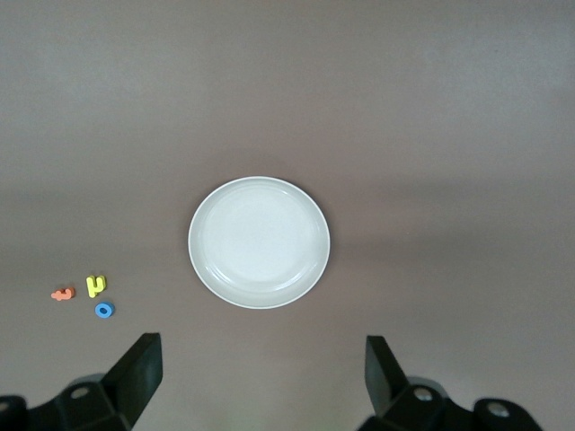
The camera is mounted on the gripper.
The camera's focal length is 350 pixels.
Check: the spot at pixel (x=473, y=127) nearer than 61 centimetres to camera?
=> Yes
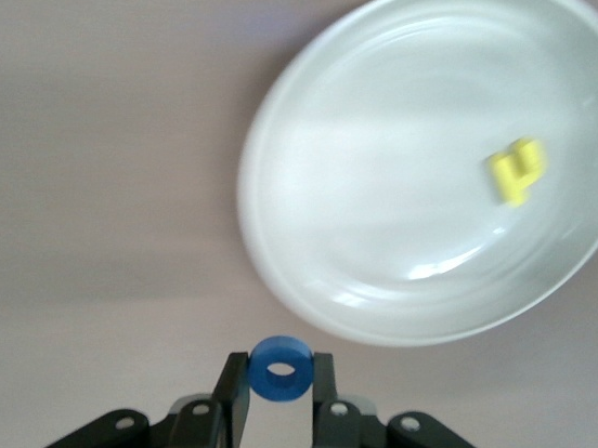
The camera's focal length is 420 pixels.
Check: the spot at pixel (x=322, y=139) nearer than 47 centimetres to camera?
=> Yes
